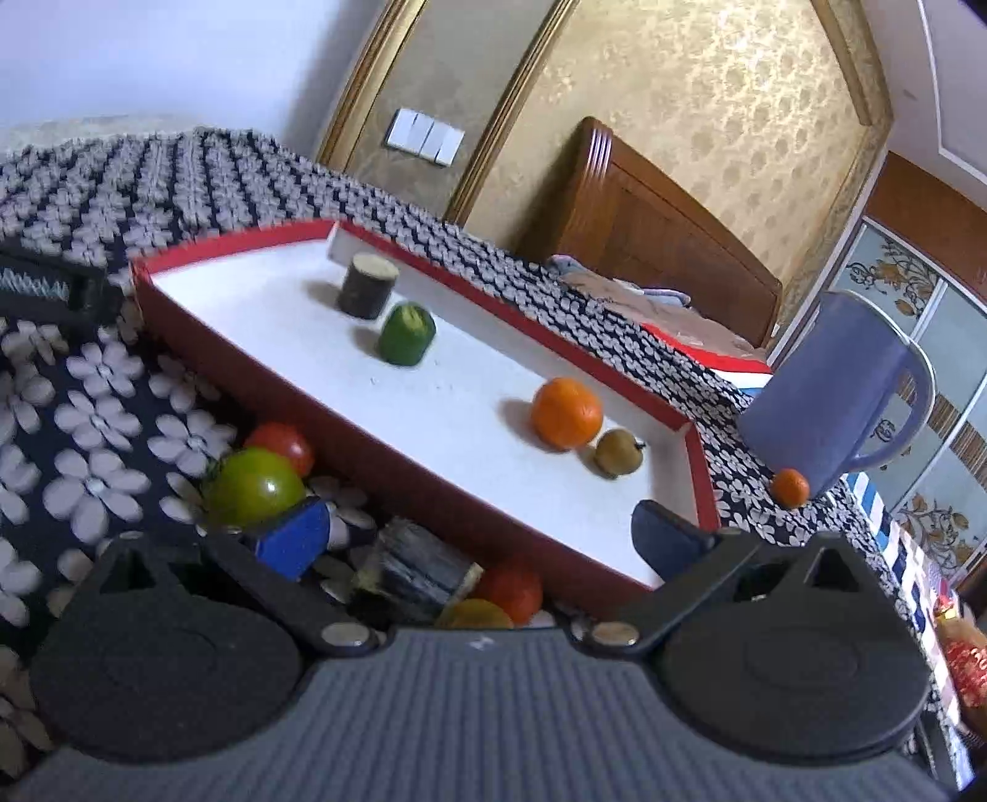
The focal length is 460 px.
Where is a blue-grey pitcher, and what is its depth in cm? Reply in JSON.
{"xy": [833, 394], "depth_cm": 40.2}
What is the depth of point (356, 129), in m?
0.848
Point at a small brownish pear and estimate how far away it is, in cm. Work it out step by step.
Location: (618, 452)
Endpoints: (601, 473), (634, 436)
Apparent span = sqrt((634 - 601)^2 + (473 - 436)^2) = 50 px
Physical span ≈ 2.9 cm
Distance = focal length * physical span / apparent span = 460 * 2.9 / 50 = 26.7 cm
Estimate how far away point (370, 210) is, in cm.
51.7
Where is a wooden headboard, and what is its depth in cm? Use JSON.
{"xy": [648, 210], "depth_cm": 133.1}
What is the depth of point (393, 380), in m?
0.253
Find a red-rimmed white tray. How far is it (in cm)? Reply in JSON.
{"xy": [425, 493], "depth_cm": 16.5}
